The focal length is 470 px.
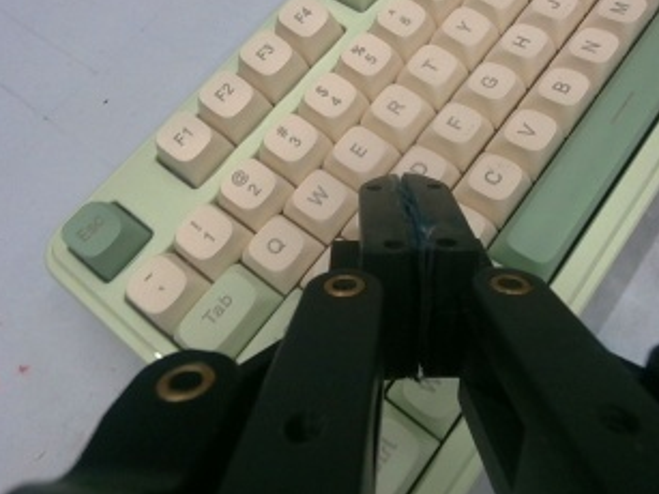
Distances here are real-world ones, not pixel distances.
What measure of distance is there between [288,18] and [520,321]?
131 millimetres

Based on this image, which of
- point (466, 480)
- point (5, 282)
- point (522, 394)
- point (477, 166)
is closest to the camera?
point (522, 394)

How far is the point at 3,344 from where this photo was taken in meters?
0.178

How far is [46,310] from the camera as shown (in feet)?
0.590

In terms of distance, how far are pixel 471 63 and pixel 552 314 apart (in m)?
0.106

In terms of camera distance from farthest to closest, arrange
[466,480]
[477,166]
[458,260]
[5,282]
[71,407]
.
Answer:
[5,282] > [71,407] > [477,166] > [466,480] > [458,260]

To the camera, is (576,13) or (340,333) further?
(576,13)

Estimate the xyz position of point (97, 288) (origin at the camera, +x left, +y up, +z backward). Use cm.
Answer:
(6.8, -1.2, -14.4)

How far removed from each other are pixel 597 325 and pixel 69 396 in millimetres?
172

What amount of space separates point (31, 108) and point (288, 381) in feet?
0.738

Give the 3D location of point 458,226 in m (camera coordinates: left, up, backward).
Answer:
(-0.025, 0.004, -0.087)

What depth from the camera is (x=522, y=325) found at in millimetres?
66

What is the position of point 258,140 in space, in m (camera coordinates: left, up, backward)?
(0.022, 0.034, -0.151)

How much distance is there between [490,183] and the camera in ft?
0.416

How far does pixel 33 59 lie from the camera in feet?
0.781

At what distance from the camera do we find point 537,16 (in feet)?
0.475

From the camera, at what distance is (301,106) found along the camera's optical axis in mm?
147

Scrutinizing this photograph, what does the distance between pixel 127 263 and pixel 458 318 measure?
0.338ft

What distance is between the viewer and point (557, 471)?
0.051 m

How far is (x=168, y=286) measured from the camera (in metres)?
0.132

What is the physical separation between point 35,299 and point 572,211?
0.187m

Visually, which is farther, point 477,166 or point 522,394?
point 477,166
